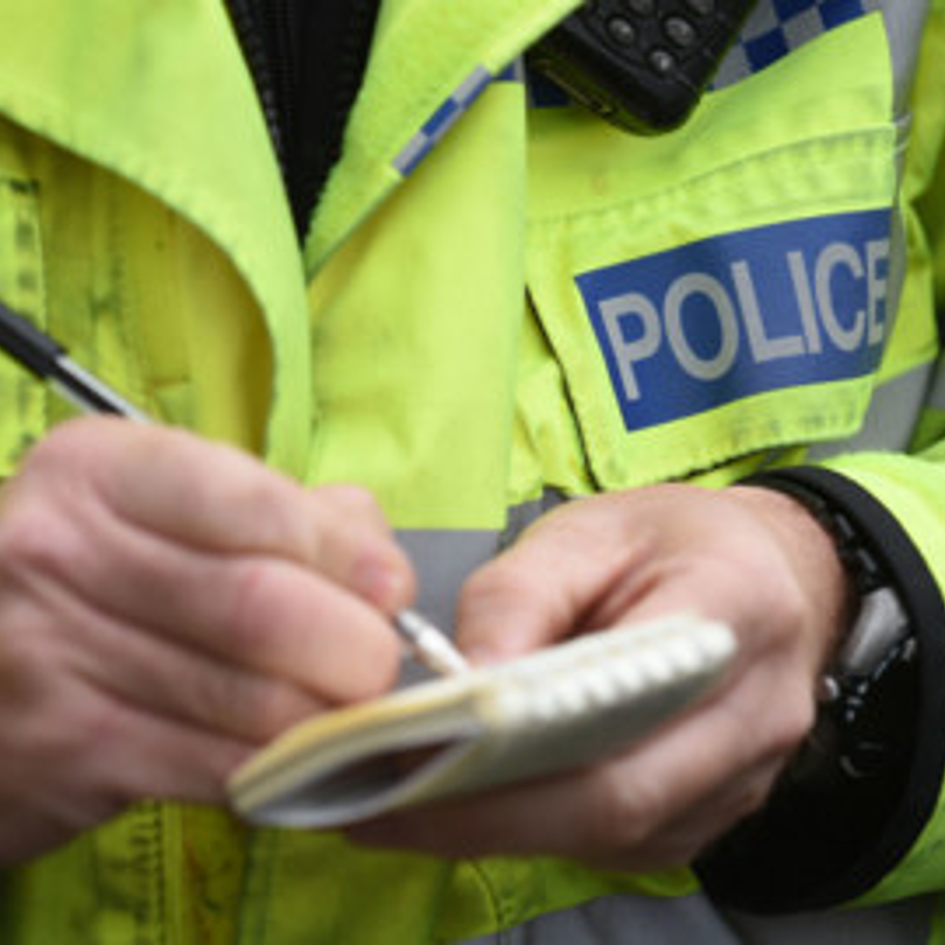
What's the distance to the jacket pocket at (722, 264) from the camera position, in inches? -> 14.9 in
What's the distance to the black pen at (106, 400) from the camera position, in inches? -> 11.5 in
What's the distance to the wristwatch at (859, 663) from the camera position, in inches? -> 13.1 in
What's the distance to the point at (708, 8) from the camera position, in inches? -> 15.0 in
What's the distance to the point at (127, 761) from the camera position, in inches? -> 10.1 in
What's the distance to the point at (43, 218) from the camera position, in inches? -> 13.2 in
